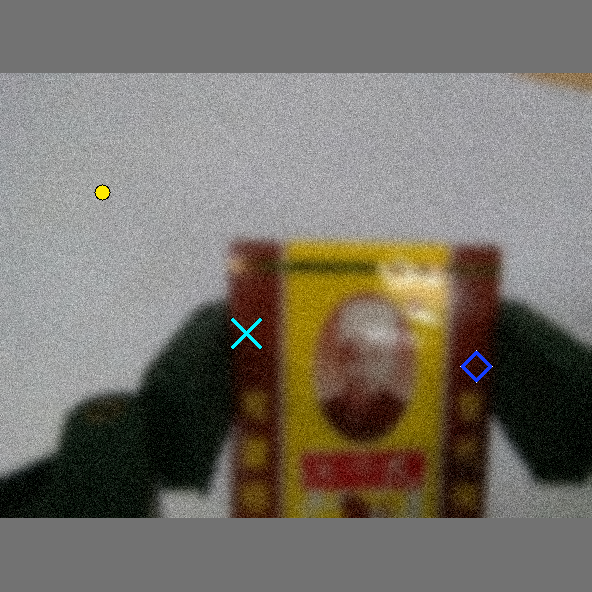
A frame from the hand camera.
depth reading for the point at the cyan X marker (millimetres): 86
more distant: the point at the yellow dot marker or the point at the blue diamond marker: point at the yellow dot marker
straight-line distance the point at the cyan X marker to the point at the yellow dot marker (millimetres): 205
